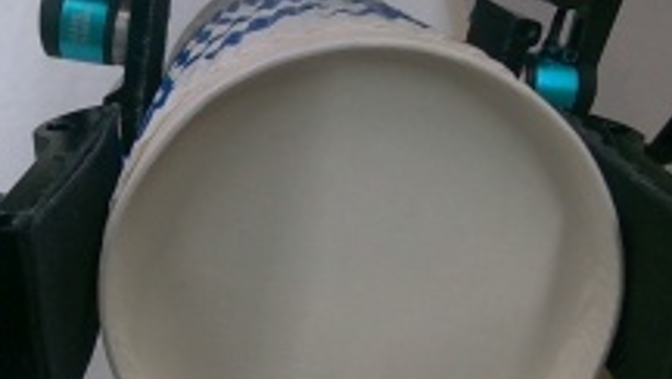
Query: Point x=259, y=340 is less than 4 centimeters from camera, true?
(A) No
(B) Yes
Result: A
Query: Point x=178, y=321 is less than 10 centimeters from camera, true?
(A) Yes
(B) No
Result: A
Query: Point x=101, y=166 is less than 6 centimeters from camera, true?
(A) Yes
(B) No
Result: B
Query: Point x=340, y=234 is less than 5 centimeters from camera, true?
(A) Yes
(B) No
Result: B
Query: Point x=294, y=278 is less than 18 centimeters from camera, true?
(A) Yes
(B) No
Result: A
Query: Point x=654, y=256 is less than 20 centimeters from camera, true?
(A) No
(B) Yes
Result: B
